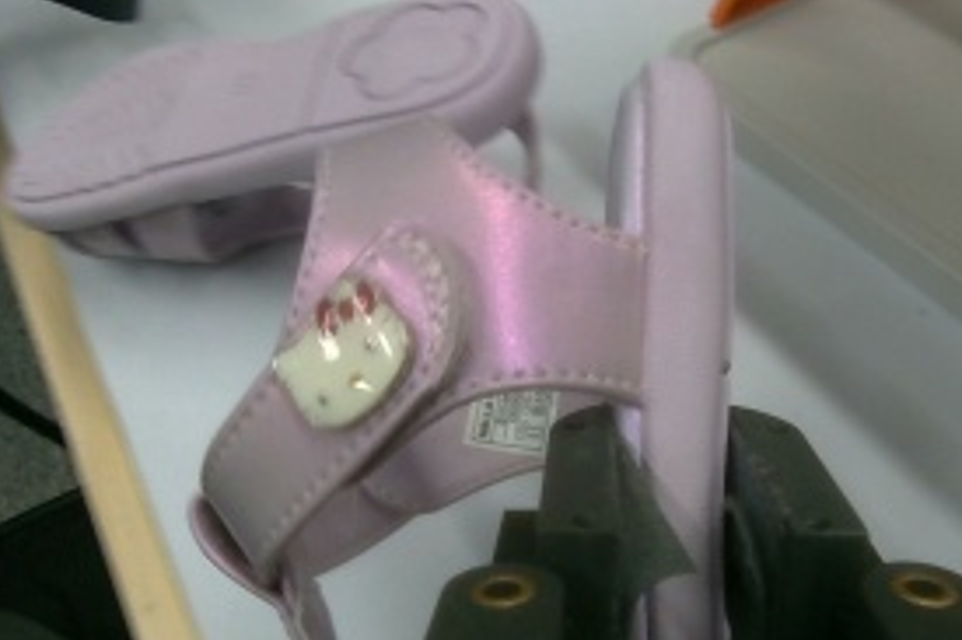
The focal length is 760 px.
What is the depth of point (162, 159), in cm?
20.5
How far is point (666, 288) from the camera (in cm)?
10.7
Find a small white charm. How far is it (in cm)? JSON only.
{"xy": [337, 365], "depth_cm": 9.7}
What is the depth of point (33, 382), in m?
1.064
